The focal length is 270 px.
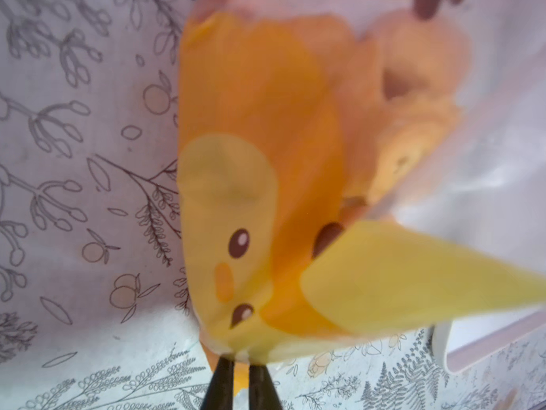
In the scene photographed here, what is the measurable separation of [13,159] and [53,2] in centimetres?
4.3

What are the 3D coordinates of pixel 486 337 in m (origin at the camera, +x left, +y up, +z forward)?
(-0.211, -0.124, 0.287)

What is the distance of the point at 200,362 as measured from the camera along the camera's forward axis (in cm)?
11.9

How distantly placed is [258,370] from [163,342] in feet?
0.164

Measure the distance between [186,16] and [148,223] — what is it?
68 millimetres

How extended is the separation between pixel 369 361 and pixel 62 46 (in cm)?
23.0

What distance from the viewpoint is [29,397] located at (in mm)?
84

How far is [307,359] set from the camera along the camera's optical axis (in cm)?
15.8

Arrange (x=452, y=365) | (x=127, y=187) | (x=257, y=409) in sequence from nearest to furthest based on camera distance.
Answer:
1. (x=257, y=409)
2. (x=127, y=187)
3. (x=452, y=365)

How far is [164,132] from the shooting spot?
3.60 inches

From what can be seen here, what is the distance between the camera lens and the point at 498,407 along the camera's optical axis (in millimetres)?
380

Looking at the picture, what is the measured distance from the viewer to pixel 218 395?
7.1 cm

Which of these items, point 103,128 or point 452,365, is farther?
point 452,365

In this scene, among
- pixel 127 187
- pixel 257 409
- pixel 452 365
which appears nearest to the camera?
pixel 257 409

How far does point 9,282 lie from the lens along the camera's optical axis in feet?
0.247

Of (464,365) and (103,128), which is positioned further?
(464,365)

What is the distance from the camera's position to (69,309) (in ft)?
0.282

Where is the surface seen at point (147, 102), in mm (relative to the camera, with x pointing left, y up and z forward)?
(43, 32, 87)

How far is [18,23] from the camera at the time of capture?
6.6 centimetres

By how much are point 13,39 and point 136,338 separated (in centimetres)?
10.1

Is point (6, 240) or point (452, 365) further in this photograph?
point (452, 365)

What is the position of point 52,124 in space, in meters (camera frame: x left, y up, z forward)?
(0.067, 0.023, 0.074)

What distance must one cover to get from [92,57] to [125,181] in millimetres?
37
